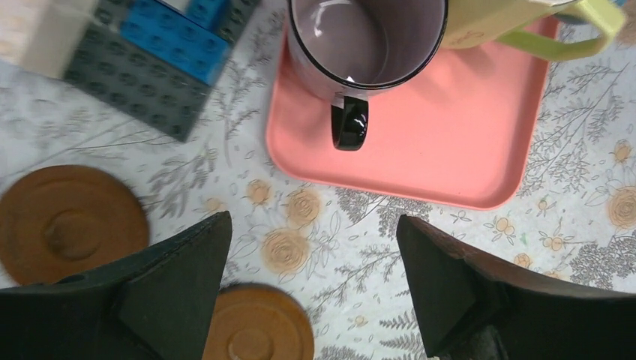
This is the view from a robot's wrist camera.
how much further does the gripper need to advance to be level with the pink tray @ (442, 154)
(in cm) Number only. 11.5
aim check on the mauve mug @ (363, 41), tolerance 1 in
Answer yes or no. no
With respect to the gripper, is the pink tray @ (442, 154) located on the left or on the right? right
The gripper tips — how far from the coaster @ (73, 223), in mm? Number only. 211
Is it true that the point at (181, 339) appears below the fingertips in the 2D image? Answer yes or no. yes
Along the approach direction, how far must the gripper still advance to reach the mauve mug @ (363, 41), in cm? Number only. 17.0
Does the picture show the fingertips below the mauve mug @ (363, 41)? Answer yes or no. yes
